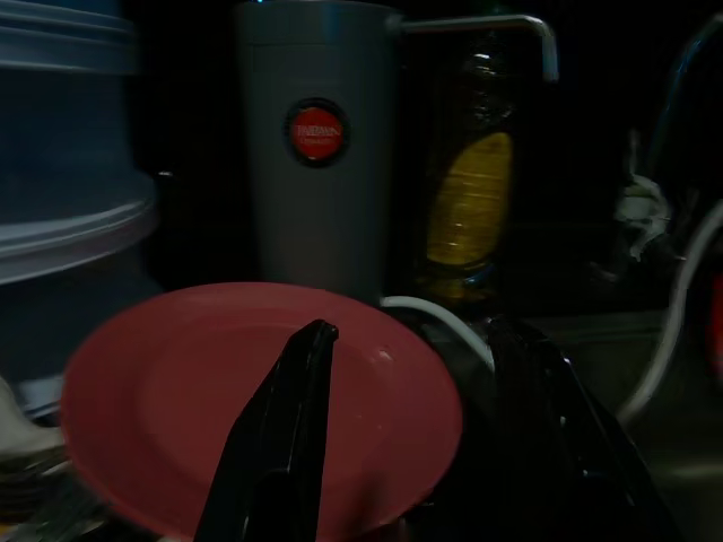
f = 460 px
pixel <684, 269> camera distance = 470 millimetres.
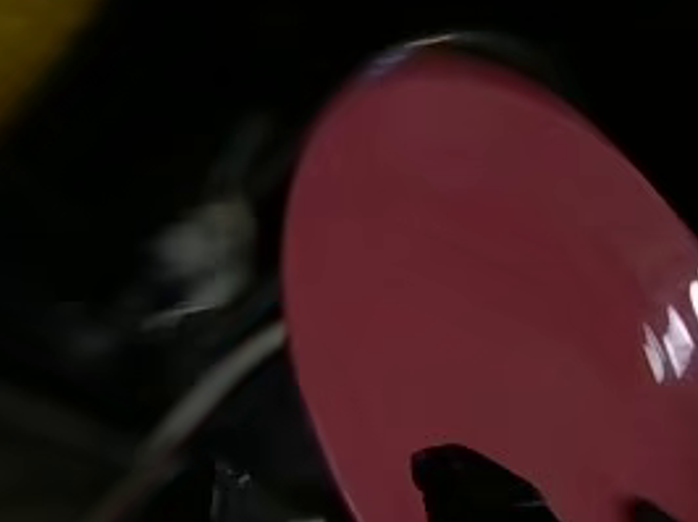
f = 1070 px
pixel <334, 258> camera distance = 243 millimetres.
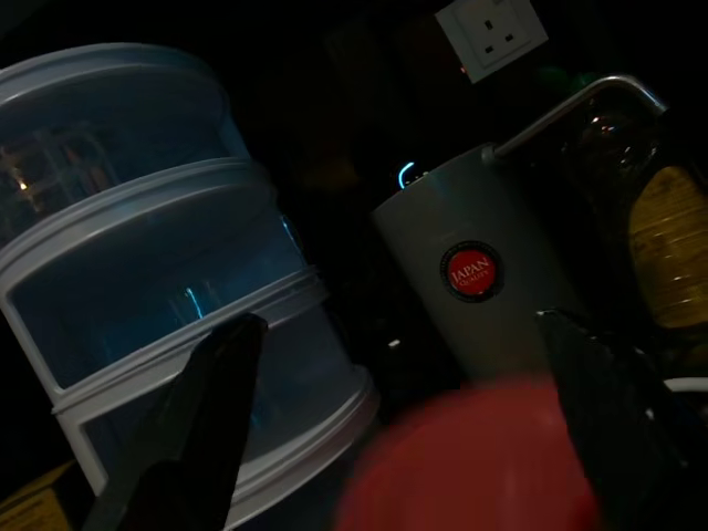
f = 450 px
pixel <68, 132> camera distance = 311 millimetres.
